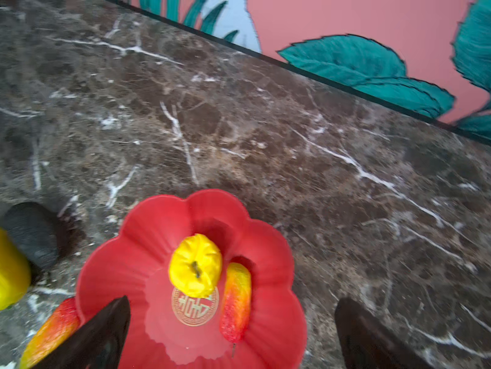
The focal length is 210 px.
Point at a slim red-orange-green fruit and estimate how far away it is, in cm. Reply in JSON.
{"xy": [234, 322], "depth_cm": 23.2}
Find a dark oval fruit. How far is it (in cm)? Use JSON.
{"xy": [37, 233], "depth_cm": 25.6}
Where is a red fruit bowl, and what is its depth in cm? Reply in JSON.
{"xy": [175, 337], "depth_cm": 25.3}
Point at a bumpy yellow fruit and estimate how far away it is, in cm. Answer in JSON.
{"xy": [195, 263], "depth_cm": 22.7}
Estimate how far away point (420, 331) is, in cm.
26.9
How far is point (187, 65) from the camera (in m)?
0.403
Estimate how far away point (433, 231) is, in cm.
31.2
